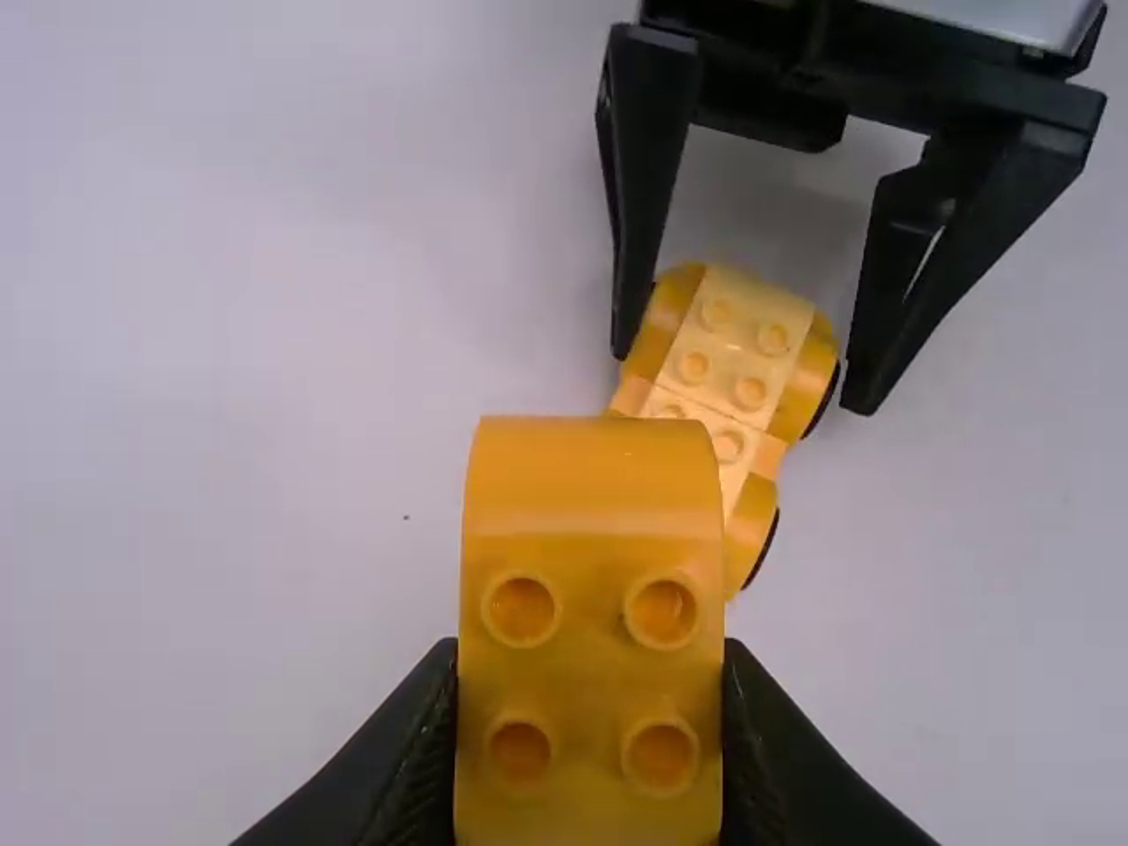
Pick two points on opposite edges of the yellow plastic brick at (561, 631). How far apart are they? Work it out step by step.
Real span ≈ 3.2 cm
Opposite edges: (460, 630), (722, 635)
Span in pixels = √((722 − 460)² + (635 − 630)²) = 262 px
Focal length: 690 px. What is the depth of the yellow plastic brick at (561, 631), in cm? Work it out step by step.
Distance = focal length × real span / span in pixels = 690 × 3.2 / 262 = 8.4 cm
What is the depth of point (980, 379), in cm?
22.2
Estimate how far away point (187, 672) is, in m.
0.200
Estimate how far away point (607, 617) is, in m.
0.083
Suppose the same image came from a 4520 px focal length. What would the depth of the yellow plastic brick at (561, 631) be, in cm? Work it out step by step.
Distance = focal length × real span / span in pixels = 4520 × 3.2 / 262 = 55.2 cm
